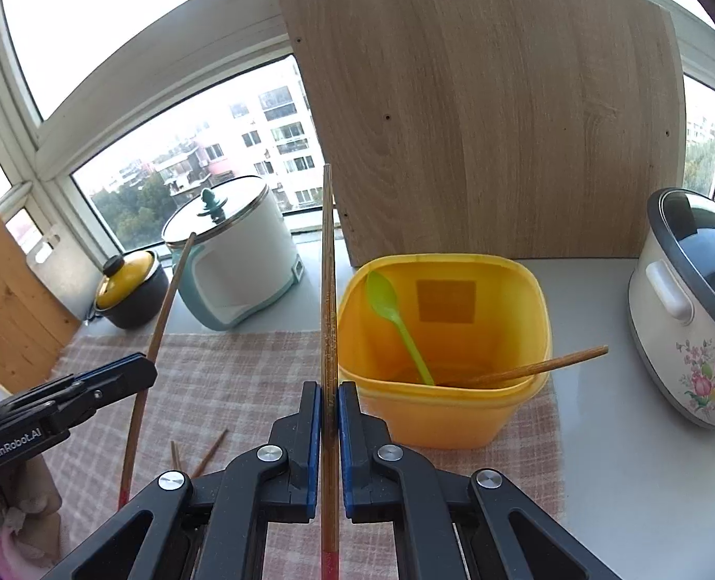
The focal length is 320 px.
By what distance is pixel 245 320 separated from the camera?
44.4 cm

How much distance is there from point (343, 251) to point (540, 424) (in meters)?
0.380

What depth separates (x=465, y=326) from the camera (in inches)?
10.90

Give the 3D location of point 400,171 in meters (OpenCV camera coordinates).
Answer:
(0.055, -0.147, 0.376)

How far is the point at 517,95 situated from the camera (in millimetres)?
288

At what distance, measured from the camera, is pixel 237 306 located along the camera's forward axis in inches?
16.42

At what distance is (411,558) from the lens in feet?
0.143

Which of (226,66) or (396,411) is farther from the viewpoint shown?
(226,66)

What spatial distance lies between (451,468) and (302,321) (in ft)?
0.868

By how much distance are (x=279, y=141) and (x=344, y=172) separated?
190 millimetres

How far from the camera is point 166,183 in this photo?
22.02 inches

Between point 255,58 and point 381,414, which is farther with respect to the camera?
point 255,58

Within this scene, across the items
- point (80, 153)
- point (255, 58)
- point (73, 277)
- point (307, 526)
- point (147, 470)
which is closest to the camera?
point (307, 526)

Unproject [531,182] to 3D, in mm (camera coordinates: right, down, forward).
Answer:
(223, -138, 348)

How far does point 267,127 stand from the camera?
478 millimetres

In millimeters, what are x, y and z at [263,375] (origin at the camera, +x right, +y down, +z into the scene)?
(-113, 102, 364)

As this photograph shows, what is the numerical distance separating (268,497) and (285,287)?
1.327ft

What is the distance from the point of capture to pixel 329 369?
122 mm

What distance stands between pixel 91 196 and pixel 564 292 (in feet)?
3.261

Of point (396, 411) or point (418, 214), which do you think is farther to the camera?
point (418, 214)

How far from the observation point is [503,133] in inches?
12.64

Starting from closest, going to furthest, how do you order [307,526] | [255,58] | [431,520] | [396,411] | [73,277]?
[431,520] → [396,411] → [307,526] → [255,58] → [73,277]

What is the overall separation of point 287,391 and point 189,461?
14.9 cm
